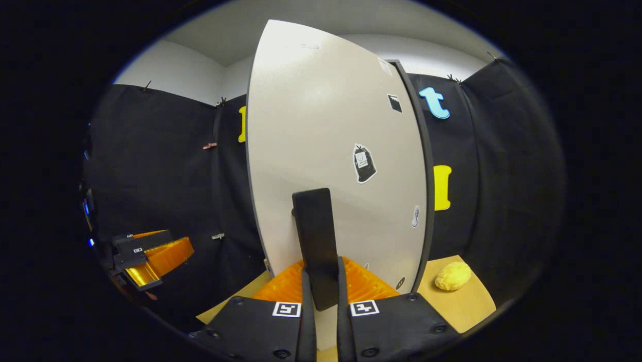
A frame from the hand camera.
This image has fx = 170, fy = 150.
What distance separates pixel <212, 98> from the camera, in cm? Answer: 84.6
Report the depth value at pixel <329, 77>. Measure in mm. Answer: 164
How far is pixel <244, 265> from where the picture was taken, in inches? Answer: 33.7
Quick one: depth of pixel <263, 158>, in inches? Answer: 4.7
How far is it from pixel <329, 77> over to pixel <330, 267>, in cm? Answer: 22.8
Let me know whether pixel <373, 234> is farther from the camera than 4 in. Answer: Yes
